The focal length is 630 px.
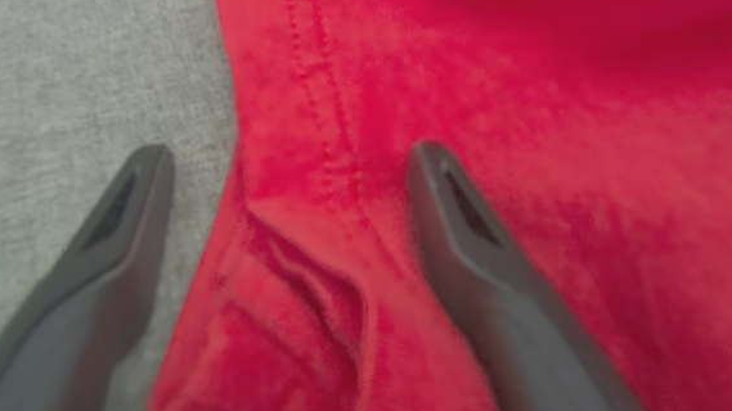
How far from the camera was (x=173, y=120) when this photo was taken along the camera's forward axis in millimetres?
100

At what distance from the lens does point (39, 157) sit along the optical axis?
9.7cm

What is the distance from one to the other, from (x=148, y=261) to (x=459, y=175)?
45 mm

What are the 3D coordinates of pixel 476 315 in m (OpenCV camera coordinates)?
(0.013, 0.013, 0.079)

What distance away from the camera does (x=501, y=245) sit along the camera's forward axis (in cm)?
8.3

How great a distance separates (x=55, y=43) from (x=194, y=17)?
0.027m

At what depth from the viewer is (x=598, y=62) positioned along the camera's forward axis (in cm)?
10.6

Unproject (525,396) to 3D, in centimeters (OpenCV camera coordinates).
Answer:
(1.6, 2.0, 7.0)

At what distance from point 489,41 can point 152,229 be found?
0.209 feet

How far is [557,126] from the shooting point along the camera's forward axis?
0.331ft

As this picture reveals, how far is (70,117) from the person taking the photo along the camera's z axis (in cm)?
10.1

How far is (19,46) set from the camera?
110 millimetres

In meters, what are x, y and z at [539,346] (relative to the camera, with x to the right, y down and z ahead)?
(0.018, 0.015, 0.072)

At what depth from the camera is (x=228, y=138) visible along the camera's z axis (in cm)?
9.9

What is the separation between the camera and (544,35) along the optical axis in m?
0.107

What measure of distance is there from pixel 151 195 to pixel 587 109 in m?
0.069
